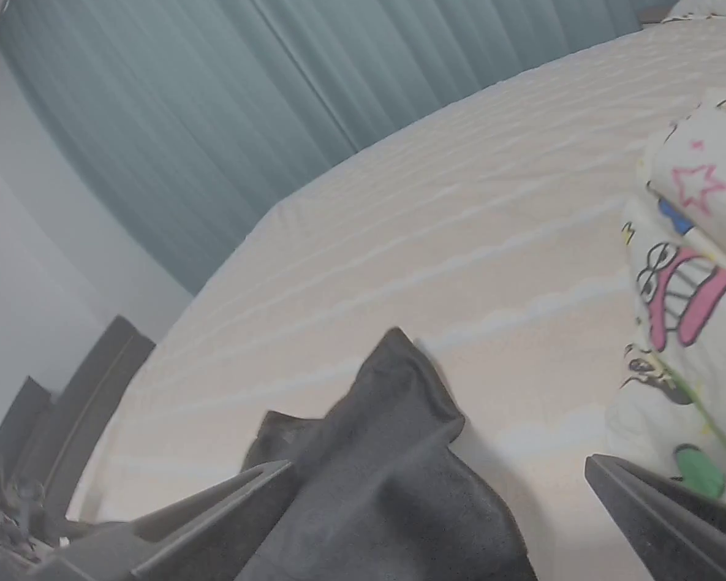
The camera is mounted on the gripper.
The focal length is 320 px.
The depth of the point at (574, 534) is 8 cm.
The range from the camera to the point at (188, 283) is 231 cm.
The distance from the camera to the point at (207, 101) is 140 cm.
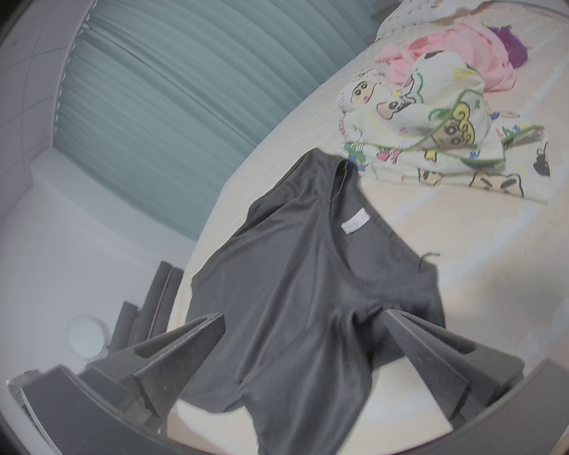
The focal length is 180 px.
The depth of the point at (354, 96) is 21 cm.
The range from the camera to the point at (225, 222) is 67 cm.
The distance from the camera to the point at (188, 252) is 233 cm.
